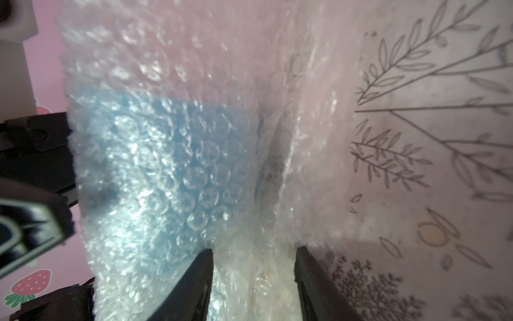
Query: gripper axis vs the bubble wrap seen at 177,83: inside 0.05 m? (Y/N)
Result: N
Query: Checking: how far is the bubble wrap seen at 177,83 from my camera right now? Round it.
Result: 0.07 m
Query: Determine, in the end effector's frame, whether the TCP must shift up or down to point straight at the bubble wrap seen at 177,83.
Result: up
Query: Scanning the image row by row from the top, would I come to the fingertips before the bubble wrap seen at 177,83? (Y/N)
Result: N
